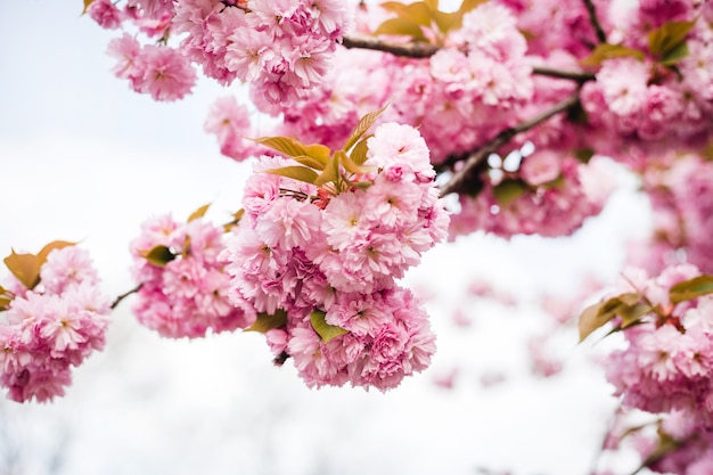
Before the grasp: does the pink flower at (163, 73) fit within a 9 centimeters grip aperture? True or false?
True.
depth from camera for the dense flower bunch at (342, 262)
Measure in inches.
Roughly 26.4 inches.
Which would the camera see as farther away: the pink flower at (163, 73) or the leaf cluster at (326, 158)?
The pink flower.
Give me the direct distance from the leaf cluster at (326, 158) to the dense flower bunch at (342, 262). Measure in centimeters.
Roughly 7.2 centimeters.
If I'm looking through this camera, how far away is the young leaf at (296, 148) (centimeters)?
Roughly 69.8 centimeters.
